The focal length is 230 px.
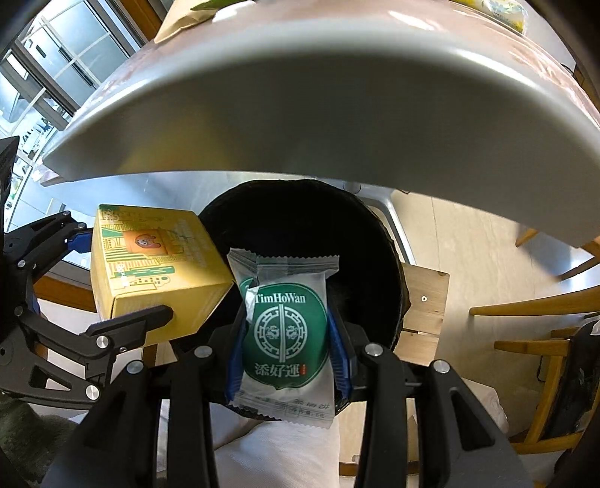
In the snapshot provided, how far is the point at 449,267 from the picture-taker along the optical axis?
762mm

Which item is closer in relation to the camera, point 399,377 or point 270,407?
point 399,377

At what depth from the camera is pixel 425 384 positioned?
62 mm

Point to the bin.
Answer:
(300, 233)

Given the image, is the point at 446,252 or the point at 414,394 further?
the point at 446,252

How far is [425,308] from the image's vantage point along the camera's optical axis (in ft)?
1.203

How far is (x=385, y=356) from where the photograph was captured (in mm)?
72

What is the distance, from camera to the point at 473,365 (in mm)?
613

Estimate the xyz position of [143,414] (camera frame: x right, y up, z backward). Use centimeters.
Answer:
(-4.6, -5.0, -4.8)

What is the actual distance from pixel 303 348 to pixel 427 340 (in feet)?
1.225

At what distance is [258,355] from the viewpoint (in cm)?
9.1

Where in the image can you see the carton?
(149, 270)

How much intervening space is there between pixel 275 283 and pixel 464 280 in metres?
0.942

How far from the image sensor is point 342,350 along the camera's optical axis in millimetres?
81

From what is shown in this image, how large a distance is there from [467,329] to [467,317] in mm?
48

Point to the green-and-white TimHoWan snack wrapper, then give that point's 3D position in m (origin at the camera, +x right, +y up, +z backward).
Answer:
(286, 330), at (-0.002, -0.032, -0.093)

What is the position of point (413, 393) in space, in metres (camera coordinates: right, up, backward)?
(0.044, -0.050, -0.064)

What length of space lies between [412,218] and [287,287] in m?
0.921

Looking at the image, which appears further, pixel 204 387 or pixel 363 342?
pixel 363 342

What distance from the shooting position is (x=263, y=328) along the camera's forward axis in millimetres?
94
